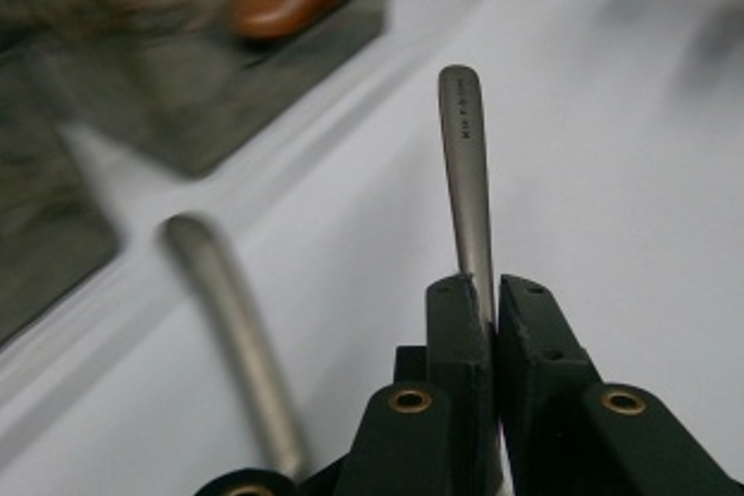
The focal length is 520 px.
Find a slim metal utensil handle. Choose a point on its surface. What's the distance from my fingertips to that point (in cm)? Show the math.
Where the fingertips would meet: at (483, 320), depth ≈ 11.4 cm
Slim metal utensil handle: at (201, 253), depth ≈ 18.1 cm
Forward = object depth − fingertip depth = 18.1 − 11.4 = 6.7 cm
Right of the fingertips ≈ -9.3 cm
Down from the fingertips ≈ -1.9 cm
Straight-line distance = √(forward² + right² + down²) = √(6.7² + (-9.3)² + (-1.9)²) = 11.6 cm
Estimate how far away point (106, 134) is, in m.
0.208
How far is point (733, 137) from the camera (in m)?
0.263
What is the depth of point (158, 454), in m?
0.147
